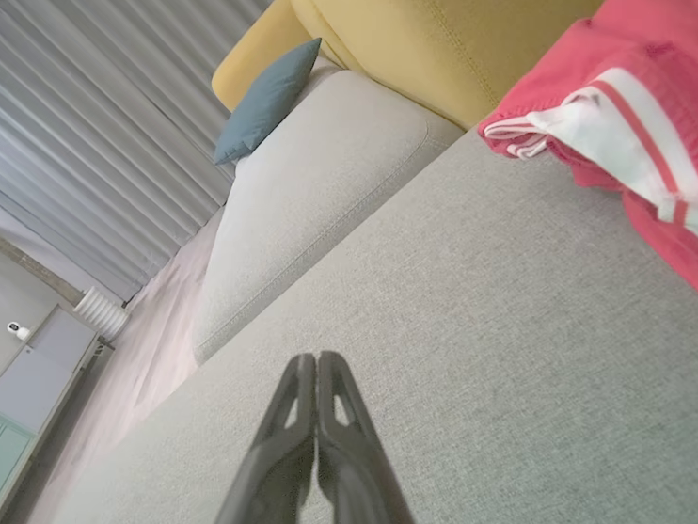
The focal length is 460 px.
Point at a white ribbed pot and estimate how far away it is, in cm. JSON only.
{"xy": [100, 310], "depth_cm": 357.3}
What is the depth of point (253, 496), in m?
0.069
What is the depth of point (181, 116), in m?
3.585
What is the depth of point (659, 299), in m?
0.192
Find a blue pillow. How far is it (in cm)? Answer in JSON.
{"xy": [267, 103], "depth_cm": 164.6}
